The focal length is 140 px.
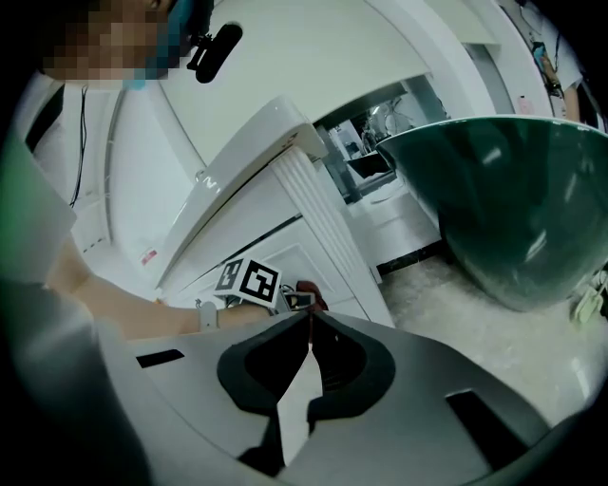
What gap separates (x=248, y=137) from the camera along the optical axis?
138mm

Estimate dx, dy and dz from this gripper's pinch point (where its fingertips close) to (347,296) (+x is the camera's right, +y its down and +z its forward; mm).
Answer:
(91, 67, 198)

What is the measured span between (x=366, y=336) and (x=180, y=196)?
131.0cm

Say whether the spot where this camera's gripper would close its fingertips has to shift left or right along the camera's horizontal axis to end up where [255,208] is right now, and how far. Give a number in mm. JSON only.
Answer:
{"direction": "left", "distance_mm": 84}

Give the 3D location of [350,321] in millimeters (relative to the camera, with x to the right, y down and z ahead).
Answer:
(27, 52, 87)

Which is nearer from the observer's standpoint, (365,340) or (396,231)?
(365,340)

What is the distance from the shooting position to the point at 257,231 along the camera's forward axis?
25.1 centimetres

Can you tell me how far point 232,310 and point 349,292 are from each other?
229 millimetres

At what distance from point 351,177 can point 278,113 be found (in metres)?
0.772

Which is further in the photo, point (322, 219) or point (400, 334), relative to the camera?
point (322, 219)

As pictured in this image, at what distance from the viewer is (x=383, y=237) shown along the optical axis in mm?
682

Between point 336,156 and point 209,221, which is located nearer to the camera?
point 209,221

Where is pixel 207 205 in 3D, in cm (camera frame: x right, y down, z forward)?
(-15.7, -5.7, 19.1)

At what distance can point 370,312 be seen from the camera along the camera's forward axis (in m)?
0.321

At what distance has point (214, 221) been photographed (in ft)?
0.838

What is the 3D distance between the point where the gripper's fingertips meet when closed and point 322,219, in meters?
0.149

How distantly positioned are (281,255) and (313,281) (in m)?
0.087

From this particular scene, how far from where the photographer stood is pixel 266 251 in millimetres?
275

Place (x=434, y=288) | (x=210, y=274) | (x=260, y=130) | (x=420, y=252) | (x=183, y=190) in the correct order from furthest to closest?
(x=183, y=190), (x=420, y=252), (x=434, y=288), (x=210, y=274), (x=260, y=130)

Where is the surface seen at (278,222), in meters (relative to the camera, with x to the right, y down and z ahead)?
(-0.051, -0.034, 0.236)

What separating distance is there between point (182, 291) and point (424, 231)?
3.846 ft

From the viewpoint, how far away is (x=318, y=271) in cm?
27.8

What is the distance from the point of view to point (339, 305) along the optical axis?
32.4cm

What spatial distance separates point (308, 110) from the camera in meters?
0.602

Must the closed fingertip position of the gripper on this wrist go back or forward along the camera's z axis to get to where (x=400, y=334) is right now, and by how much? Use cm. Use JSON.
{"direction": "back", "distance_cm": 3.8}

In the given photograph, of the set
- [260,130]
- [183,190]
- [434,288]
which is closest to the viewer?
[260,130]

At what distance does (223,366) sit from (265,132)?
0.644 feet
